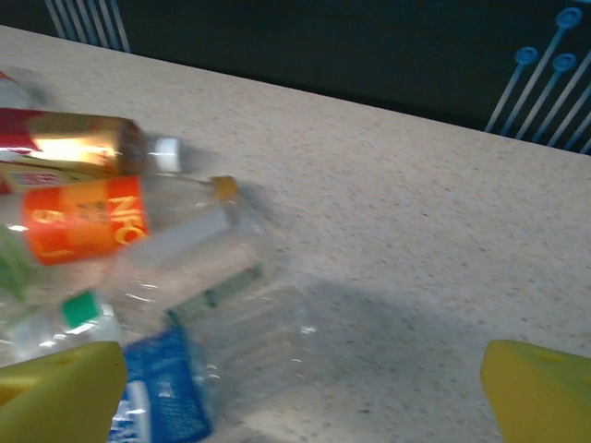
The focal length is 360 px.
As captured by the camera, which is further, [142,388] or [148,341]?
[148,341]

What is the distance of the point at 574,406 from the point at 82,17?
2.106ft

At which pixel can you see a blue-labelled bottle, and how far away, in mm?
[162, 388], 174 mm

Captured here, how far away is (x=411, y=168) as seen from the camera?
1.247 feet

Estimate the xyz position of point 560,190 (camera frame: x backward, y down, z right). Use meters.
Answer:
(-0.368, -0.036, 0.271)

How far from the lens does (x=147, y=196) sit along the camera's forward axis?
264 mm

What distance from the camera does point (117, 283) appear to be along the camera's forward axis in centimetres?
22.9

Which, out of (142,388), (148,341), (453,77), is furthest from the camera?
(453,77)

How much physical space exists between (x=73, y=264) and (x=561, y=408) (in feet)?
1.006

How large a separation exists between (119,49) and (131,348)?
1.586 feet

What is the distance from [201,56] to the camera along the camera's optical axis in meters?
0.486

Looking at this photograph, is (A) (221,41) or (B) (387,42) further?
(A) (221,41)

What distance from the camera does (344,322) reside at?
10.51 inches

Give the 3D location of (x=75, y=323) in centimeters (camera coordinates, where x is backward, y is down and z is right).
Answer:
(-21.0, 5.8, -13.0)

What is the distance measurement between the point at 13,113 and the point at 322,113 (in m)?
0.305

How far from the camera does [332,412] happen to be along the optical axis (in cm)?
22.8

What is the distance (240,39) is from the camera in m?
0.451

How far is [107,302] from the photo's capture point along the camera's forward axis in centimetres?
22.0
